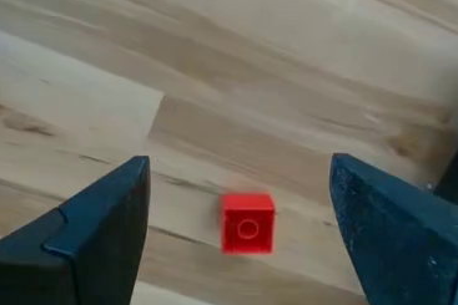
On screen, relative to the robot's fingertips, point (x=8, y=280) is lower.
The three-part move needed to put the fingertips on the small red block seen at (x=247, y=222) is 1.5 cm right, 10.3 cm down and 11.4 cm forward.
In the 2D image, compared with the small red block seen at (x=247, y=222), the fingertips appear higher.
